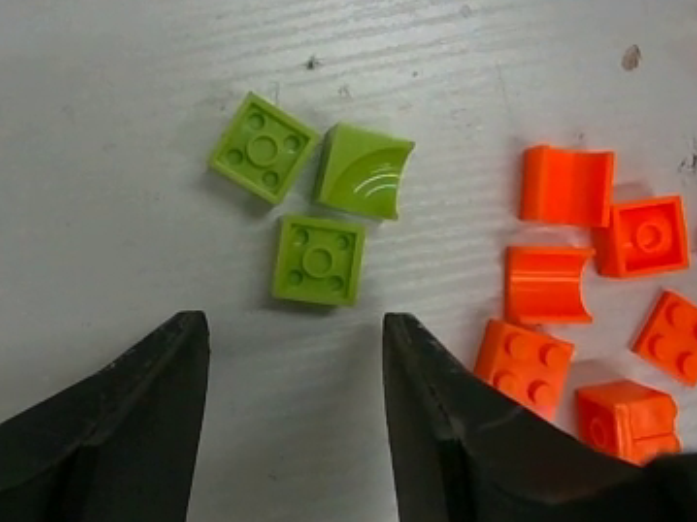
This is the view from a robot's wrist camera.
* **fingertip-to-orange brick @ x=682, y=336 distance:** 8 cm
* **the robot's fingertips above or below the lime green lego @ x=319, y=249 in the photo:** below
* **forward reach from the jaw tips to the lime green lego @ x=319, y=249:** 1 cm
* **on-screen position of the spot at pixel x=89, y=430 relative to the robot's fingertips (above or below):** below
